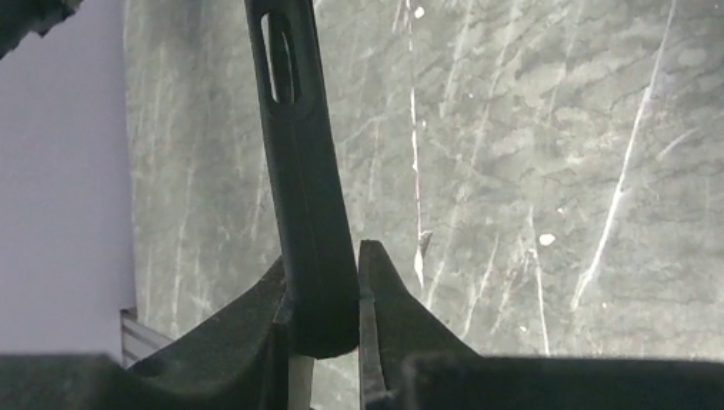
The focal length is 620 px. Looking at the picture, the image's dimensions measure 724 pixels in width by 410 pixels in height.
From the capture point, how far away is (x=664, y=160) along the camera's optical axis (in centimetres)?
23.8

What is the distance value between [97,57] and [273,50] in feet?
2.411

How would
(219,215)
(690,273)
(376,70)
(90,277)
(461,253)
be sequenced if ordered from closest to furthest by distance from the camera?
1. (690,273)
2. (461,253)
3. (376,70)
4. (219,215)
5. (90,277)

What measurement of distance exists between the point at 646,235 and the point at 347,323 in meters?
0.182

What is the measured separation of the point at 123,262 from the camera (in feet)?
2.571

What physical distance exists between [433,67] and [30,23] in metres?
0.359

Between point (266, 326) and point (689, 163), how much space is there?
0.651ft

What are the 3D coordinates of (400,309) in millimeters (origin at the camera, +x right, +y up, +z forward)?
(6, -16, 98)

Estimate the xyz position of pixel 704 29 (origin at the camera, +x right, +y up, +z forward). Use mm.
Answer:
(125, 64, 222)

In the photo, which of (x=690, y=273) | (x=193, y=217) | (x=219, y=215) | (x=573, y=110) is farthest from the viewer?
(x=193, y=217)

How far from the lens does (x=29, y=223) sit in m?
0.716

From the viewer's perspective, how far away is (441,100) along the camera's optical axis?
32.9 centimetres

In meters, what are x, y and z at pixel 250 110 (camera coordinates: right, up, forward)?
(-0.090, 0.076, 0.495)

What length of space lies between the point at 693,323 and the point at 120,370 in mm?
242

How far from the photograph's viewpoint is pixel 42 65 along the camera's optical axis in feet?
2.354

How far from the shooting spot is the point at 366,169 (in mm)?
384

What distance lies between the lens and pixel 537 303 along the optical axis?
0.954 feet

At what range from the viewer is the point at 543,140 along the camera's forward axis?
0.920 feet

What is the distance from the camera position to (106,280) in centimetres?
77.3

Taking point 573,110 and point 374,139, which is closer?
point 573,110

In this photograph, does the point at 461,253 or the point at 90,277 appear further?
the point at 90,277

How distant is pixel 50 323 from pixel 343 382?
1.566ft

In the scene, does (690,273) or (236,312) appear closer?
(236,312)
